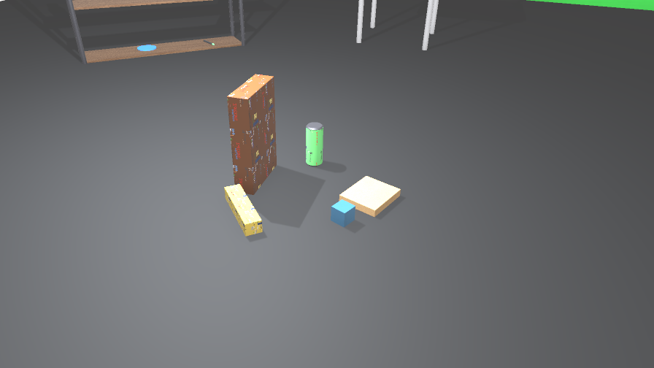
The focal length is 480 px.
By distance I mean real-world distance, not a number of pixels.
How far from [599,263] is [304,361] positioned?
76.5 cm

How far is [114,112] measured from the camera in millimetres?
1842

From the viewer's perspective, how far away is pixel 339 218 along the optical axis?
1255 millimetres

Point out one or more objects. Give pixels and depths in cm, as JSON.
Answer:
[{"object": "block", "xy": [342, 213], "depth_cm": 123.7}, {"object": "box", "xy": [252, 131], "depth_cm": 128.9}]

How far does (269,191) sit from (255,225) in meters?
0.20

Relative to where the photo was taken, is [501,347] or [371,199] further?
[371,199]

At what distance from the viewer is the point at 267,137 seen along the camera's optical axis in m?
1.40

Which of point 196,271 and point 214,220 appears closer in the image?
point 196,271

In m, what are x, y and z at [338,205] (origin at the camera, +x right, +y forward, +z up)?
(0.030, 1.261, -0.057)

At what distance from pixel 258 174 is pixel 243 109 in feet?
0.72

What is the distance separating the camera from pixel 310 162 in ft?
4.97

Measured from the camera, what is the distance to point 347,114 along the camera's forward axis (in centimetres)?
188.7

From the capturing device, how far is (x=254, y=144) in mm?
1314

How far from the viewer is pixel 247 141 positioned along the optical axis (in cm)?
128.6

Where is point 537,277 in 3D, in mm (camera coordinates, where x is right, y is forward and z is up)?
(492, 1114, -217)

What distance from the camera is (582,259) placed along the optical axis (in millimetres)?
1172

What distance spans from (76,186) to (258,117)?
0.58 m
